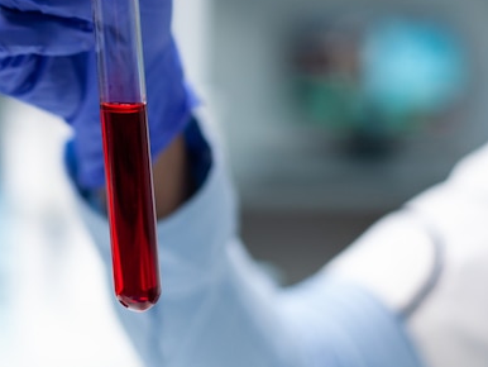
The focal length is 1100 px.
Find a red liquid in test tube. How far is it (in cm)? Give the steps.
Location: (130, 204)
Endpoints: (123, 105), (138, 308)
Size in the image = √((138 - 123)² + (308 - 105)²) = 204 px
Real size ≈ 6.8 cm
Distance = focal length · real size / size in the image = 1100 · 6.8 / 204 = 36.7 cm
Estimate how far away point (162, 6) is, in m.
0.43
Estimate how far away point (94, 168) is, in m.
0.47
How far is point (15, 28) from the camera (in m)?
0.41
